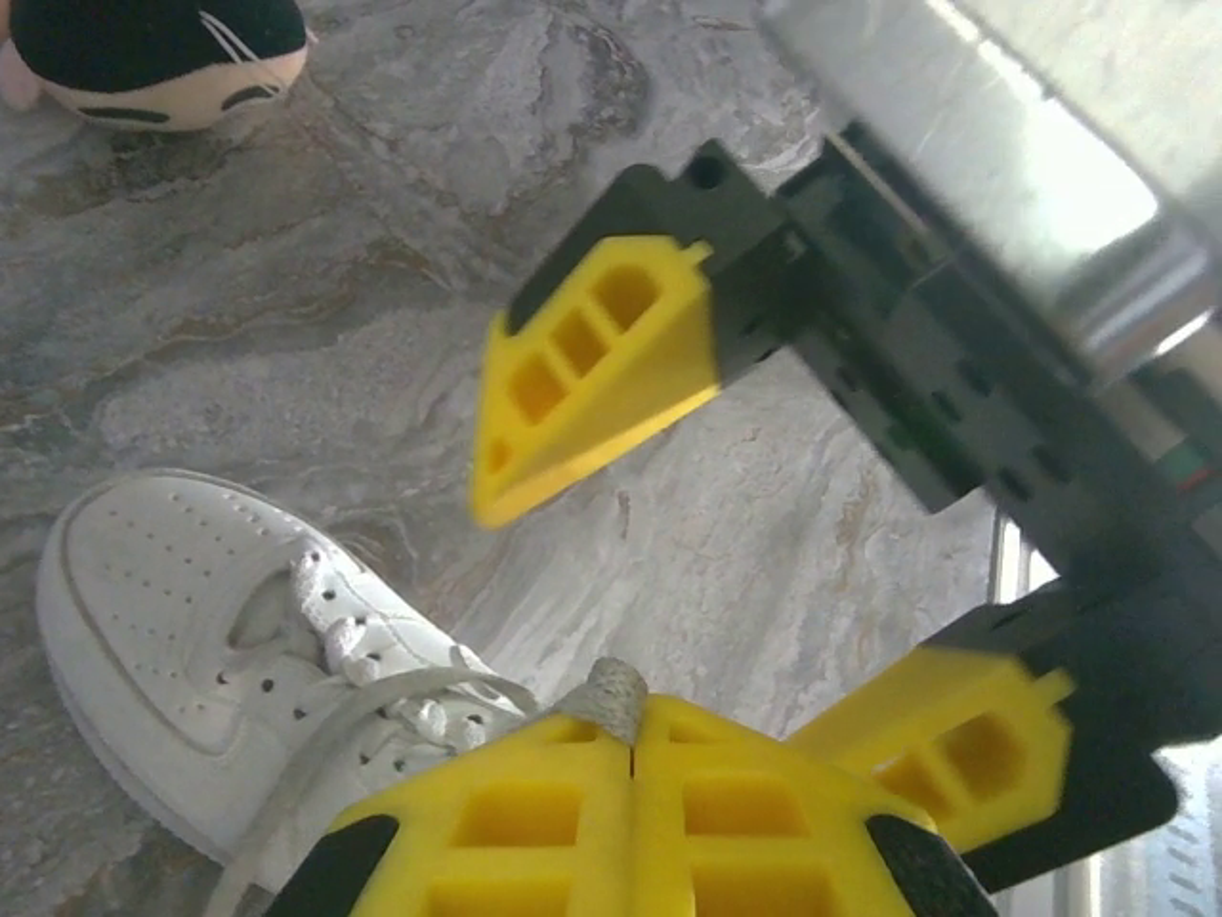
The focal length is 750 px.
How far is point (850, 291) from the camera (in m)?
0.128
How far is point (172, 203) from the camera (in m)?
0.356
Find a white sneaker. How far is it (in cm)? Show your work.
Pixel: (252, 682)
Opposite edges: (124, 786), (352, 558)
Apparent size = sqrt((352 - 124)**2 + (786 - 558)**2) = 322 px
Actual size ~ 10.0 cm
Distance from the camera = focal length * actual size / apparent size = 750 * 10.0 / 322 = 23.3 cm
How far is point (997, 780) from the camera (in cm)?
10.3
